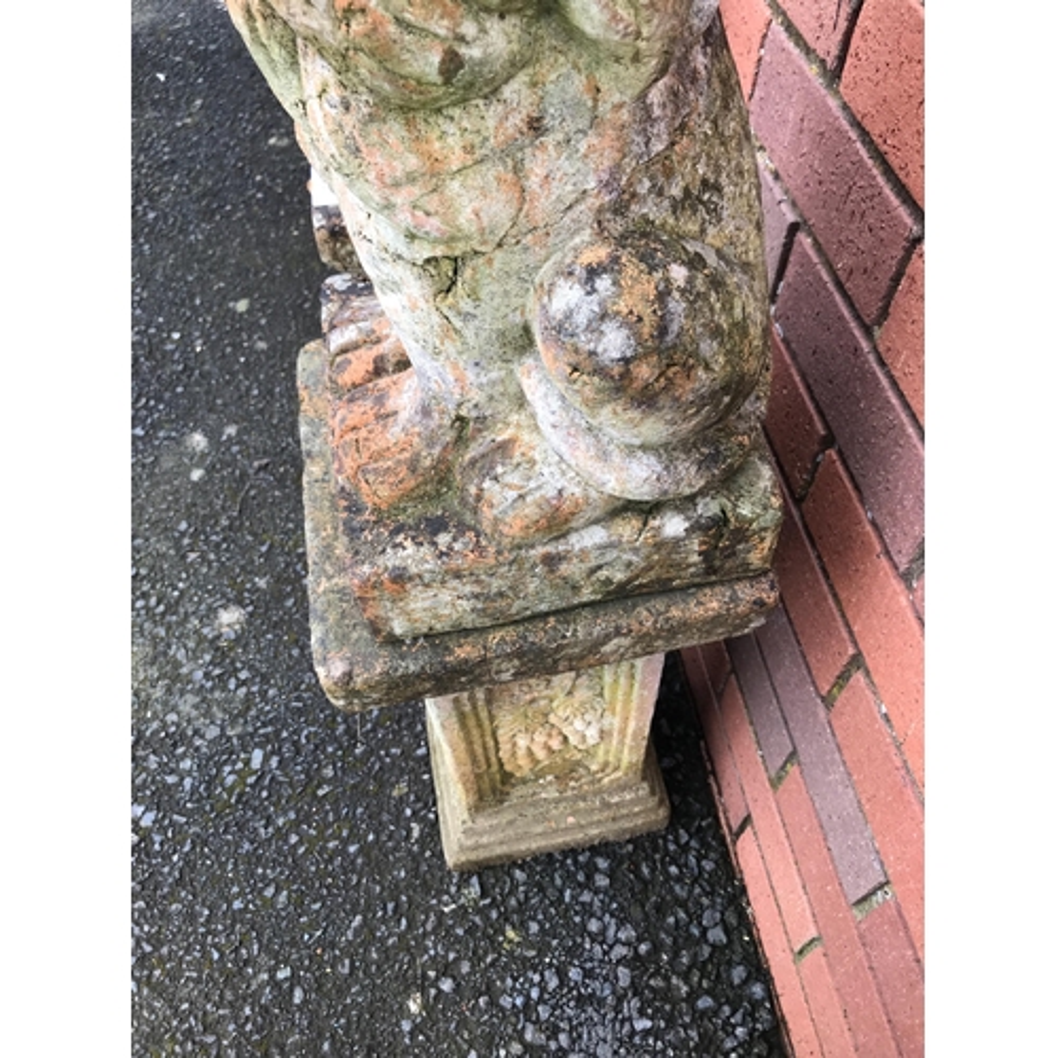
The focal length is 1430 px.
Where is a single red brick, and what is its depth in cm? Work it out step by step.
Position in the image: (870, 602)
Edges: (824, 458), (921, 783)
Apparent size = √((921 − 824)² + (783 − 458)²) = 339 px
True size ≈ 18.3 cm
Distance from the camera = focal length × true size / apparent size = 1430 × 18.3 / 339 = 77.2 cm
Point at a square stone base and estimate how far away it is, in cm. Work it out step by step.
Position in the image: (489, 646)
Edges: (312, 574), (756, 625)
Apparent size = √((756 − 312)² + (625 − 574)²) = 447 px
True size ≈ 23.8 cm
Distance from the camera = focal length × true size / apparent size = 1430 × 23.8 / 447 = 76.1 cm
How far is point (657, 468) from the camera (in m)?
0.688
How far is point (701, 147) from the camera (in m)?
0.648
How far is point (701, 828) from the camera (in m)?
1.061
